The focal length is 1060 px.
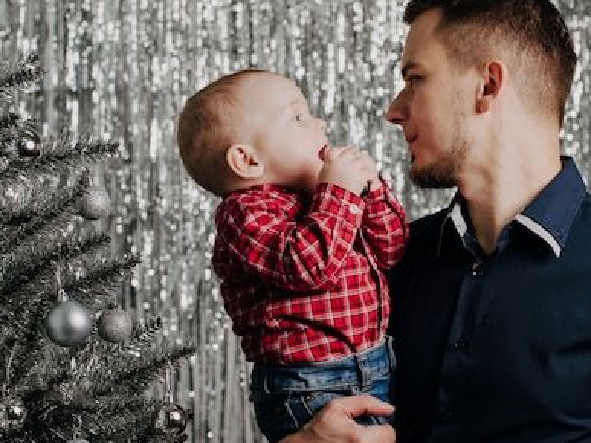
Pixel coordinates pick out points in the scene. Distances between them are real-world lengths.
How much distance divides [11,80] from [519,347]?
0.78 m

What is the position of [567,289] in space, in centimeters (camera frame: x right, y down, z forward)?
(35, 9, 138)

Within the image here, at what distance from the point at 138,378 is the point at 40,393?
178 mm

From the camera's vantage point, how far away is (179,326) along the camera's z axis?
8.93 feet

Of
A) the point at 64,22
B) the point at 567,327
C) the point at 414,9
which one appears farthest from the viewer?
the point at 64,22

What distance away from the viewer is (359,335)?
1.47 m

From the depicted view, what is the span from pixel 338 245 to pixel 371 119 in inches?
57.6

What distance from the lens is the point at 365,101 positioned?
2818mm

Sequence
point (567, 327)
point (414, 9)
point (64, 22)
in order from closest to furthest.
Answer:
point (567, 327) < point (414, 9) < point (64, 22)

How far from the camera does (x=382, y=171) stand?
9.29ft

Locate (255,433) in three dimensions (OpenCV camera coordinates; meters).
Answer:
(-0.10, 0.55, 2.79)

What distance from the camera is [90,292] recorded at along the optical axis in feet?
5.14

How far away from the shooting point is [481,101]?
155cm

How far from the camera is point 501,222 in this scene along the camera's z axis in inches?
59.7

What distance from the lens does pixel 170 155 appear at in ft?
9.00

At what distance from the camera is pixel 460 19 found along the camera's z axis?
1588 mm

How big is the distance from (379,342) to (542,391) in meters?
0.24

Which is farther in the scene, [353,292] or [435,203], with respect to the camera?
[435,203]

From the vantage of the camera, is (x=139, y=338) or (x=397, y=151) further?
(x=397, y=151)

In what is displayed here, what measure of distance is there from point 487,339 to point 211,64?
1.53 m

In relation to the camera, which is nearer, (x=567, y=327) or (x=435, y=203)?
(x=567, y=327)

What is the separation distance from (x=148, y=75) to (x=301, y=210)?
1.25 metres

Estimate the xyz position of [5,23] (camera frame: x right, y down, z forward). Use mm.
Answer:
(-745, -508, 2730)
